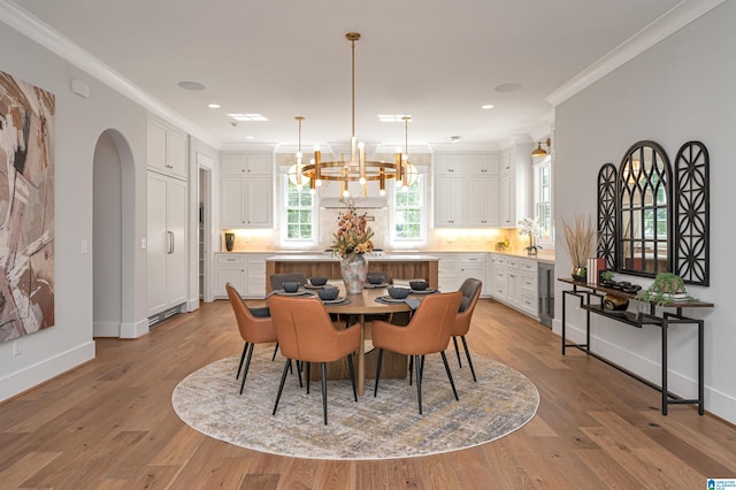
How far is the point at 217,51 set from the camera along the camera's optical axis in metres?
4.14

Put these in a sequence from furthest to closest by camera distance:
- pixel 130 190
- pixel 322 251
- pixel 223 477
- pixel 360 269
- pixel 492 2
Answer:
pixel 322 251 → pixel 130 190 → pixel 360 269 → pixel 492 2 → pixel 223 477

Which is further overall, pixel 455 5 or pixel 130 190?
pixel 130 190

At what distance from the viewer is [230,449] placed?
2.68 m

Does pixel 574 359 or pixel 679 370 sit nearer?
pixel 679 370

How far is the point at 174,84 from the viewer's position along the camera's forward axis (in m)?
5.11

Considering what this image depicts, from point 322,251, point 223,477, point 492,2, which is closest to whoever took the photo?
point 223,477

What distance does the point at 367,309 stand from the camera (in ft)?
10.6

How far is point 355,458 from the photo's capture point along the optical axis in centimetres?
255

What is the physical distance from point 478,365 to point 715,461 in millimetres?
2012

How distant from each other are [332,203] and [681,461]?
6672 millimetres

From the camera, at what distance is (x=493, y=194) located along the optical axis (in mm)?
8734

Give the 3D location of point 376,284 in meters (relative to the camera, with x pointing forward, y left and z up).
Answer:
(4.41, -0.08, -0.37)

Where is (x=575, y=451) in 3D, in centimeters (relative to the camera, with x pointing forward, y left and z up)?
(265, -116, -115)

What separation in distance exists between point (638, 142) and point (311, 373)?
130 inches

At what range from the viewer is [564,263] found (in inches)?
211

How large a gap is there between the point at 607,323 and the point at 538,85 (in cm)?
259

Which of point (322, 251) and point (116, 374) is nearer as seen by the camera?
point (116, 374)

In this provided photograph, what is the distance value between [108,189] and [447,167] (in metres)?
5.61

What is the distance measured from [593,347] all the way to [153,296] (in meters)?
5.07

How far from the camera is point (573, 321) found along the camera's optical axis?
17.0 feet

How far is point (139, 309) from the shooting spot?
17.9 ft

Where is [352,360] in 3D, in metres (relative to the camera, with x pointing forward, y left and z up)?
(3.72, 0.12, -0.90)
